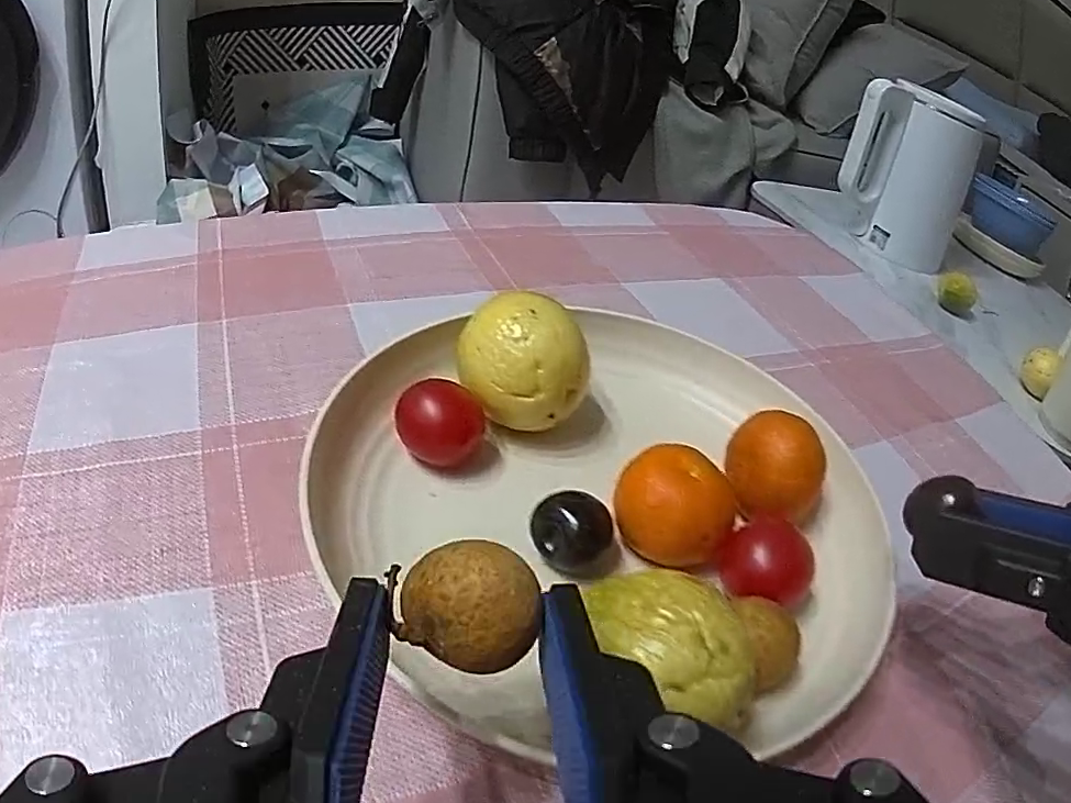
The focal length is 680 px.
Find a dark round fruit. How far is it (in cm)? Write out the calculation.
Position in the image: (569, 527)
Edges: (543, 500), (601, 558)
Size in the image = √((601 − 543)² + (558 − 500)²) = 82 px
True size ≈ 2.5 cm
Distance = focal length × true size ÷ size in the image = 680 × 2.5 ÷ 82 = 20.7 cm
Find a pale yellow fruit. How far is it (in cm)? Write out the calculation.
Position in the image: (521, 344)
Edges: (481, 305), (570, 416)
Size in the image = √((570 − 481)² + (416 − 305)²) = 142 px
True size ≈ 4.9 cm
Distance = focal length × true size ÷ size in the image = 680 × 4.9 ÷ 142 = 23.5 cm
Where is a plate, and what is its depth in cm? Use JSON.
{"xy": [374, 508], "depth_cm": 21.5}
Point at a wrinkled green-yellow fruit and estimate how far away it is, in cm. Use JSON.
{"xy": [667, 622], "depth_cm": 13.8}
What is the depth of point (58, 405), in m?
0.24
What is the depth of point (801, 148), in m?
1.13
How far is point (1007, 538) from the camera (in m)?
0.13
